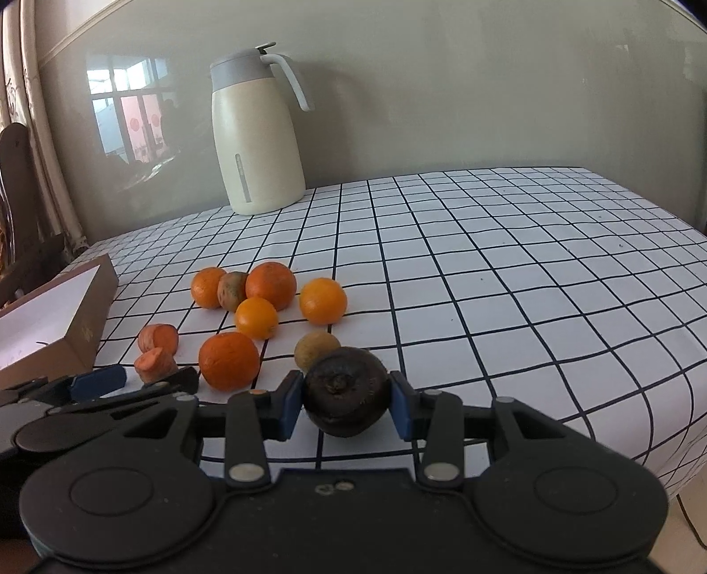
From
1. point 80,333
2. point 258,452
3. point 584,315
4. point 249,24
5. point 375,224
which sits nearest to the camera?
point 258,452

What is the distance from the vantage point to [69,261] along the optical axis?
615 millimetres

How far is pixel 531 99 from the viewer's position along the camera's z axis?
0.511 meters

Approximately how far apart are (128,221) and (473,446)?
0.806 meters

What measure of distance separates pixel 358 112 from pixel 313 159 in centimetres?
12.5

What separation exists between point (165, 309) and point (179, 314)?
2.9cm

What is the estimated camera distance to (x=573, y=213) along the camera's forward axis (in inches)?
14.01

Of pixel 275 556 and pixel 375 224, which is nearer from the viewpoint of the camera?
pixel 275 556

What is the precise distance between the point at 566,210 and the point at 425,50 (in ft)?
1.238

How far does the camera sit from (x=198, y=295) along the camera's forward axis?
0.891 feet

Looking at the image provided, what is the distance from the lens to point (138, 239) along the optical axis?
1.790 feet

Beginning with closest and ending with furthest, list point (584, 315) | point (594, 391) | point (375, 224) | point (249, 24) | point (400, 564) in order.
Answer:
1. point (400, 564)
2. point (594, 391)
3. point (584, 315)
4. point (375, 224)
5. point (249, 24)

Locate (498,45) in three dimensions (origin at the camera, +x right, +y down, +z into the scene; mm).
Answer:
(276, -462, 461)

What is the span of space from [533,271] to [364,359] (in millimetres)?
207

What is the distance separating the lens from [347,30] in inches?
18.28

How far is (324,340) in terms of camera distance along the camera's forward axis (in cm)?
19.3

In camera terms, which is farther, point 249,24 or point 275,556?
point 249,24

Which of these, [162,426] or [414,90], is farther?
[414,90]

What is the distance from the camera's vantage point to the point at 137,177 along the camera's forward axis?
591 millimetres

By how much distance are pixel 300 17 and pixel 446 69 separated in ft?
0.928

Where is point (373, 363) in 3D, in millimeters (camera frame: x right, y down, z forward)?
(8, 31, 130)

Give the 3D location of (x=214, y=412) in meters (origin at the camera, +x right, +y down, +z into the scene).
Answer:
(-0.041, 0.037, 0.086)

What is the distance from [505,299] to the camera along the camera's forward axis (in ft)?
0.772
